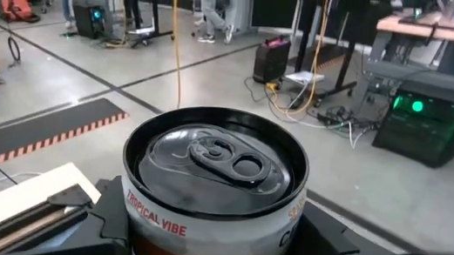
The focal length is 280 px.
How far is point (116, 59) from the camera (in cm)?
365.6
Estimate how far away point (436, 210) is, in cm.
149.3
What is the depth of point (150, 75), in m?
3.230
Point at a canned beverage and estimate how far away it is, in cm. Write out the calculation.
Location: (216, 164)
Opposite edges: (127, 210), (301, 210)
Span in the image = 301 − 127 = 174 px
Actual span ≈ 5.4 cm
Distance = focal length × actual span / span in the image = 280 × 5.4 / 174 = 8.7 cm
